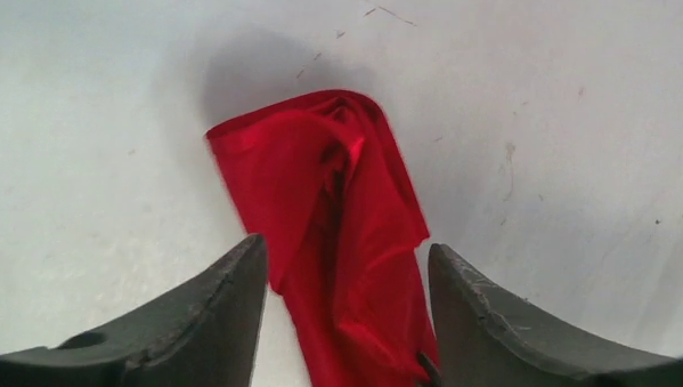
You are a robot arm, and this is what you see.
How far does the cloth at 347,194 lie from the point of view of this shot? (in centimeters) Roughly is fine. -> approximately 22 centimeters
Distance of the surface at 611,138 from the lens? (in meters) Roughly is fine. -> approximately 0.36 meters
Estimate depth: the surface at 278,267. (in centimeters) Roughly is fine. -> approximately 23 centimeters
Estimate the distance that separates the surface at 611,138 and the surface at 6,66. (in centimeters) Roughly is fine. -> approximately 37 centimeters
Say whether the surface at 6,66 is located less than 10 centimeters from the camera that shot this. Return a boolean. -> false
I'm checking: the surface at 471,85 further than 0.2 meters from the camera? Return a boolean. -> true
